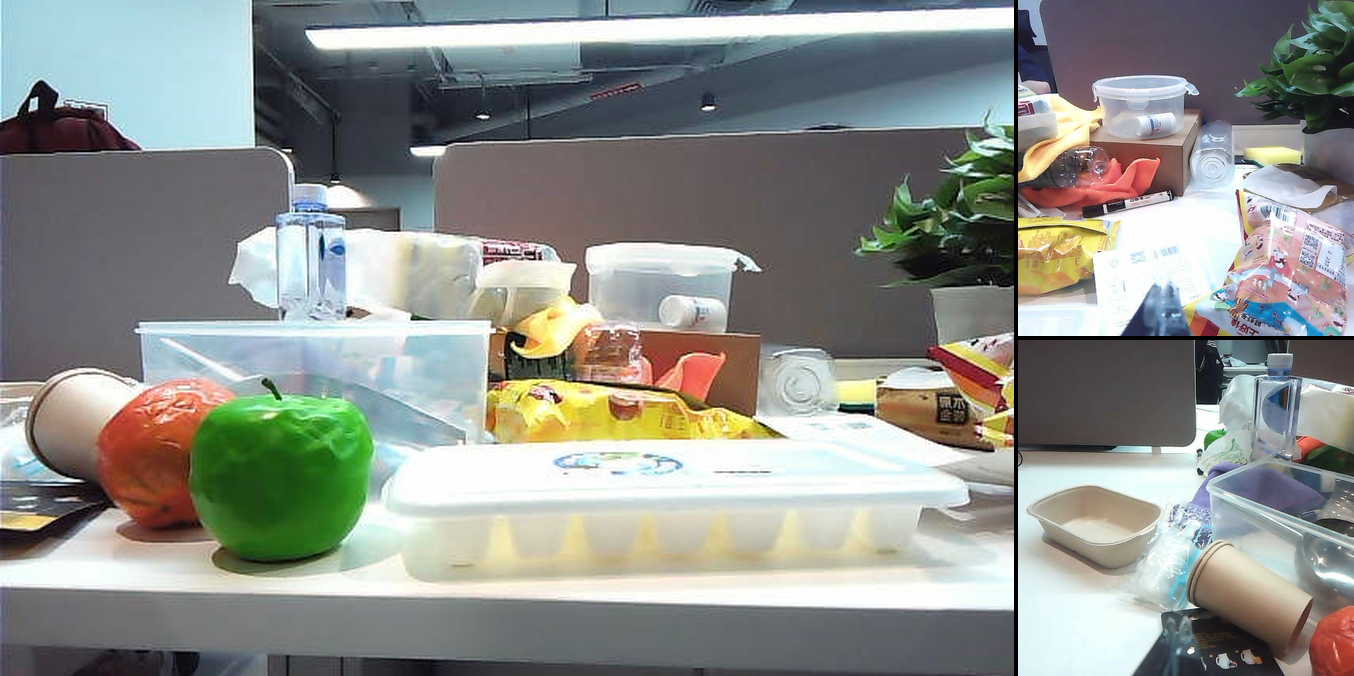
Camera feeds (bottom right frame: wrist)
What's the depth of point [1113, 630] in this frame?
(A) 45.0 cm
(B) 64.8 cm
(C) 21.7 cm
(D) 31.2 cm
(D) 31.2 cm
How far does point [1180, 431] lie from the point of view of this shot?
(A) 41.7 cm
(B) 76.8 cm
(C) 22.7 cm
(B) 76.8 cm
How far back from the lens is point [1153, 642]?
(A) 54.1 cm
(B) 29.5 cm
(B) 29.5 cm
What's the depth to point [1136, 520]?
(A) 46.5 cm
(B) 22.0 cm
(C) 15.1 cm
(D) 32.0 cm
(A) 46.5 cm
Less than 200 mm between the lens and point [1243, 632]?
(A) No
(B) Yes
(A) No
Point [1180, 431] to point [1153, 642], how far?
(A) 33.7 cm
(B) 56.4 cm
(B) 56.4 cm
